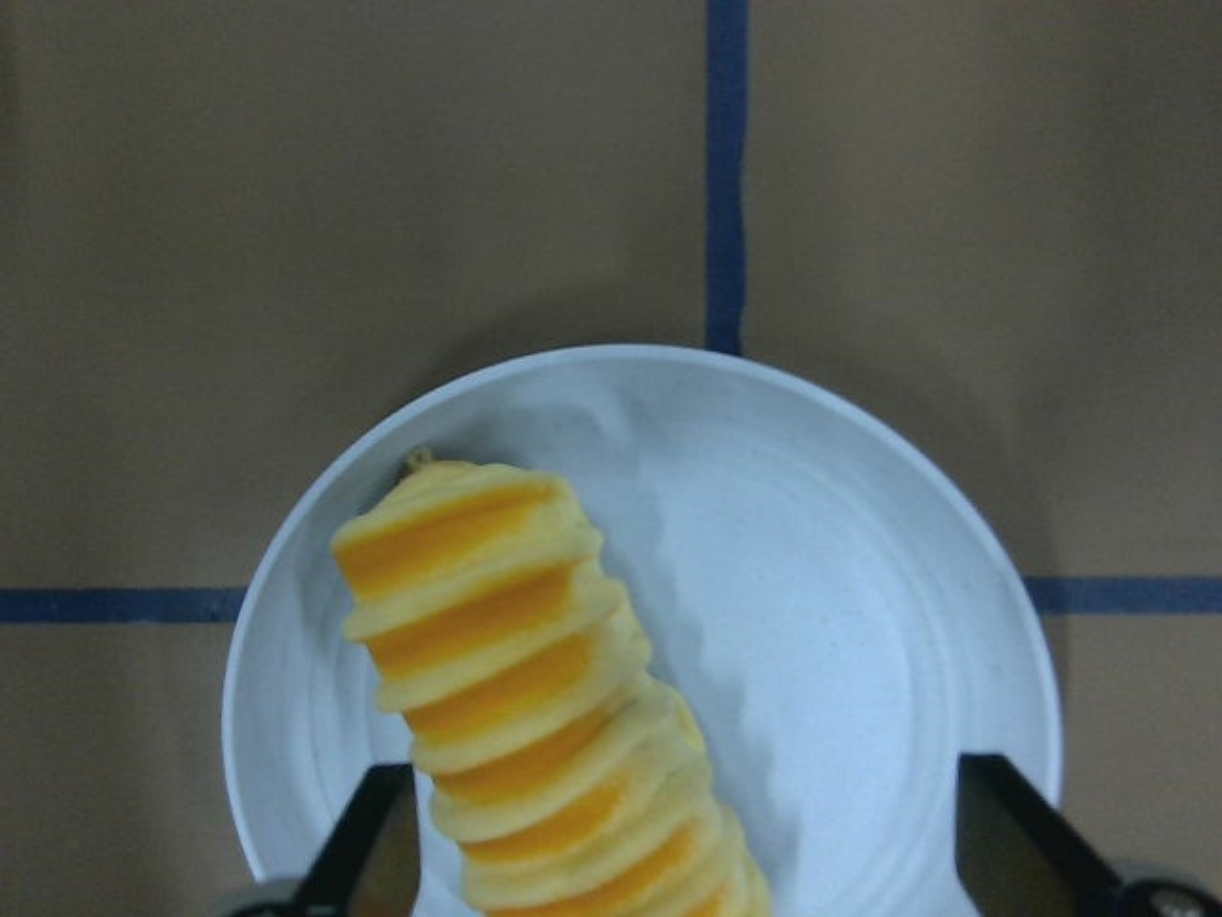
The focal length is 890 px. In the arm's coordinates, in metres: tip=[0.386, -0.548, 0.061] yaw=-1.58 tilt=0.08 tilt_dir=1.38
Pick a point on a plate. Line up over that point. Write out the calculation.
Plate: pixel (837, 612)
Going straight down, the gripper lands at: (684, 662)
Error right in the image ≈ 0.039 m
Error up in the image ≈ 0.013 m
Image right, in the arm's axes = (cos(yaw), sin(yaw)) = (cos(-1.58), sin(-1.58)) = (-0.009, -1.000)
Image up, in the arm's axes = (-sin(yaw), cos(yaw)) = (1.000, -0.009)
Move = error right · image right + error up · image up = 0.039 · (-0.009, -1.000) + 0.013 · (1.000, -0.009) = (0.013, -0.039) m
Target = tip + move = (0.386, -0.548) + (0.013, -0.039) = (0.399, -0.587) m
Length of the move = √(0.013² + (-0.039)²) = 0.041 m
Lined up before moving (within 0.02 m)? 0.041 ≥ 0.02, so no
